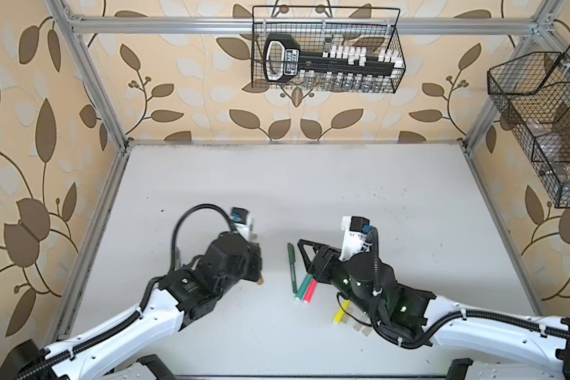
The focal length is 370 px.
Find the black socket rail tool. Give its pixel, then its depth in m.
(339, 68), 0.844 m
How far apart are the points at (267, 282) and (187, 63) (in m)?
0.640
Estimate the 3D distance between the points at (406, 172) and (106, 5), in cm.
95.9
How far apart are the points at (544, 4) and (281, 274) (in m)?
0.924
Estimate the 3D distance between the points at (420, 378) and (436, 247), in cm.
33.7
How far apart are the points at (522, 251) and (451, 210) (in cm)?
20.9
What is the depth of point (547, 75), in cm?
86.1
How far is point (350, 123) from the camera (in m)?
1.210
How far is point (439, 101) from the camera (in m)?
1.129
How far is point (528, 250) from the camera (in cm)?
99.0
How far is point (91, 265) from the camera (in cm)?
97.6
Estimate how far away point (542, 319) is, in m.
0.475
